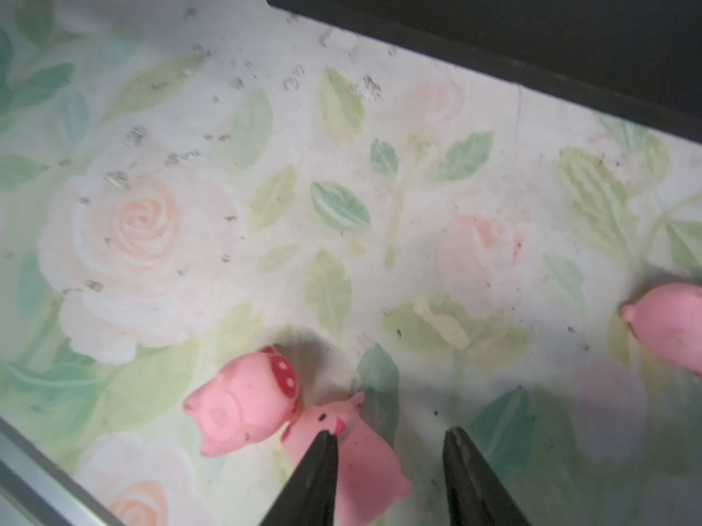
<question>Ranking the point at (514, 407) and the point at (199, 441) by distance from the camera, which comes out farther? Format: JSON</question>
<answer>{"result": "point at (199, 441)"}</answer>
<question>distance camera the point at (688, 111)
(Unit: inches) Format: JSON</question>
<answer>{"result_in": 4.8}</answer>
<question>In three-dimensional space, how far apart are the point at (199, 441) and the point at (514, 407) in inches? Format: JSON</question>
<answer>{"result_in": 5.7}</answer>
<question>So is the point at (262, 251) further from the camera than 3.2 inches, would you say? Format: JSON</question>
<answer>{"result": true}</answer>
<question>checking depth order, the point at (645, 225) or the point at (184, 240) nearer the camera? Format: JSON</question>
<answer>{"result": "point at (645, 225)"}</answer>
<question>The point at (313, 289) — depth in inches? Format: JSON</question>
<answer>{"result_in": 5.8}</answer>
